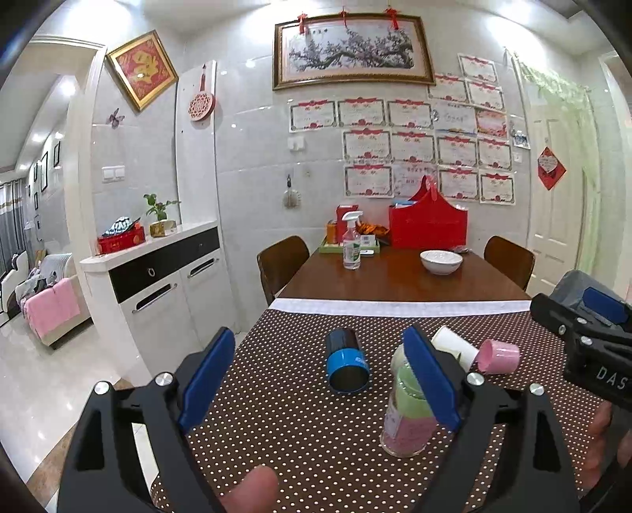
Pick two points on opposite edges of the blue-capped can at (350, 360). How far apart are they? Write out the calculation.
True size: about 6.3 cm
Opposite edges: (326, 361), (366, 360)
Size in the image = sqrt((366 - 326)^2 + (361 - 360)^2) = 40 px
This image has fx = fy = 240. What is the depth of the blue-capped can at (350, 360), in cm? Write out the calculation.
Distance = focal length * true size / size in the image = 240 * 6.3 / 40 = 37.8 cm
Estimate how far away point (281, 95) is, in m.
1.223
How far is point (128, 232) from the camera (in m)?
0.896
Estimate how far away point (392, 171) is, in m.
1.264
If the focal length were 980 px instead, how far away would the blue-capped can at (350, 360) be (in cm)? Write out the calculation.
Distance = focal length * true size / size in the image = 980 * 6.3 / 40 = 154.3 cm
